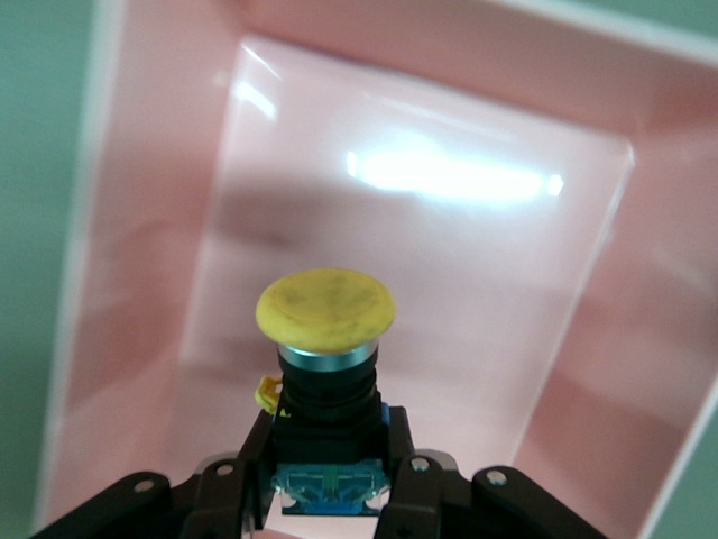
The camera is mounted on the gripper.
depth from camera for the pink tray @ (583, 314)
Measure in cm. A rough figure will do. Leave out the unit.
23
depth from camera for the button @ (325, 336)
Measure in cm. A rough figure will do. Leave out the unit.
11
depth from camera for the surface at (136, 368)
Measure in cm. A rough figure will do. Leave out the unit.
23
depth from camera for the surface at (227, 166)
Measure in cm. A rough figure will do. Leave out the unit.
24
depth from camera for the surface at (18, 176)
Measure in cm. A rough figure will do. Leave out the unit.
25
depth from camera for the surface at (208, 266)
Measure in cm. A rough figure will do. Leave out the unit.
26
